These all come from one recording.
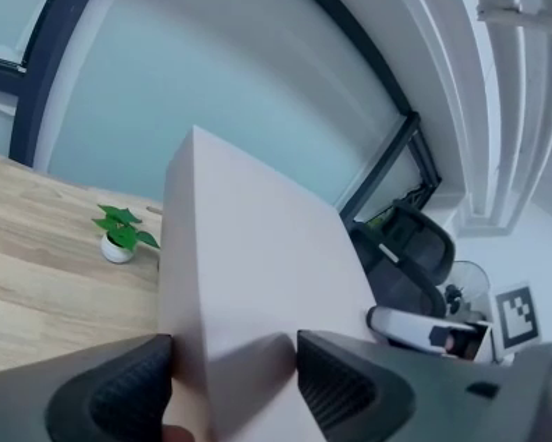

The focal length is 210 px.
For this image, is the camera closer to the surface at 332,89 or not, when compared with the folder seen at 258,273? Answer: no
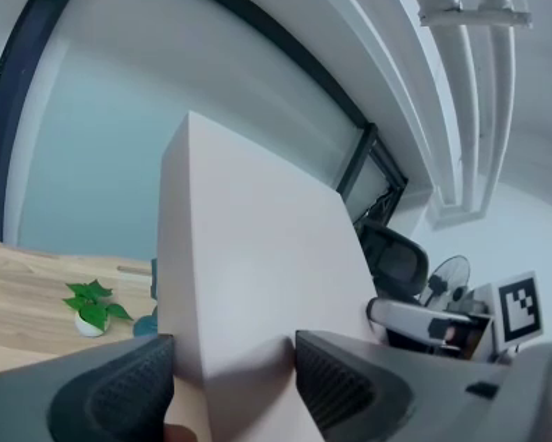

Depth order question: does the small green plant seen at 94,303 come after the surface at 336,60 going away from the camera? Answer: no
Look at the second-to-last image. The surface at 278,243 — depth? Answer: roughly 12.3 cm
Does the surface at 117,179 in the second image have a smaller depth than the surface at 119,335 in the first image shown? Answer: no
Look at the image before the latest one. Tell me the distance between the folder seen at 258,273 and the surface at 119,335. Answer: roughly 24.2 cm
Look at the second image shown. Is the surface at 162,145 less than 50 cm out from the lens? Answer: no
